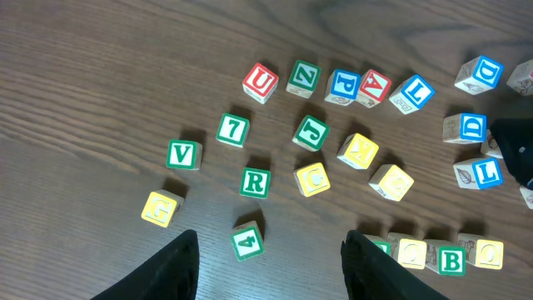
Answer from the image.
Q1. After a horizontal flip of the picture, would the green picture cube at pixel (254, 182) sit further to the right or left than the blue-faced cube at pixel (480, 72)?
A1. right

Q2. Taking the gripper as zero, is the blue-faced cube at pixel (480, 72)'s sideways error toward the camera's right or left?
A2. right

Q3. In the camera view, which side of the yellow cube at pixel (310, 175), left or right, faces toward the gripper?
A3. left

